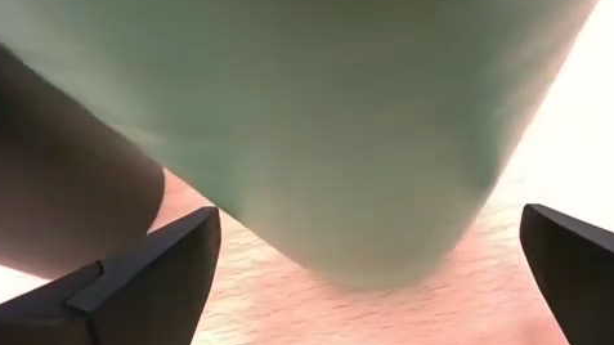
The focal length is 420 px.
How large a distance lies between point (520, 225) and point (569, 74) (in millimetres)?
68

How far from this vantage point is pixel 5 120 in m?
0.096

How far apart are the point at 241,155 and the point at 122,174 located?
3.74 inches

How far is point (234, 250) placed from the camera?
136 millimetres

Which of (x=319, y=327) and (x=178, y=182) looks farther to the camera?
(x=178, y=182)

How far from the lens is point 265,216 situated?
0.074m

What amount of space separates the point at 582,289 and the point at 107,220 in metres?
0.129

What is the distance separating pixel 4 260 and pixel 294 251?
90 mm

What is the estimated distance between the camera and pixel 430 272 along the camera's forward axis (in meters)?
0.117

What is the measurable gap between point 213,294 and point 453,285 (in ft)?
0.235

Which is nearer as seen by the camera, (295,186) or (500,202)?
(295,186)

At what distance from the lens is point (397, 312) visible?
4.55 inches

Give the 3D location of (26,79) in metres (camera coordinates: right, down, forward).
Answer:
(-0.064, -0.021, 0.098)

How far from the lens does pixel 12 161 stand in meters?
0.101

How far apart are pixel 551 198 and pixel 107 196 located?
134mm

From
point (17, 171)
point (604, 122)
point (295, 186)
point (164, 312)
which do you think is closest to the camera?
point (295, 186)

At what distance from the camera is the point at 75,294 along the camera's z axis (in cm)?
6.6

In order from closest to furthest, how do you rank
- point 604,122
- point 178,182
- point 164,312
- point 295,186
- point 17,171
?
point 295,186
point 164,312
point 17,171
point 604,122
point 178,182

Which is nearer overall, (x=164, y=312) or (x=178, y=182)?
(x=164, y=312)

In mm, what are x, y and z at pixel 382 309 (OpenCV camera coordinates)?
(21, 38, 117)

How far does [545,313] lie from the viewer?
10.6cm

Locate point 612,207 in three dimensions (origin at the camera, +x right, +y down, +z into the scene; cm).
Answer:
(8.8, 1.0, 11.4)

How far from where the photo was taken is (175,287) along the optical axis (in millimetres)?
86
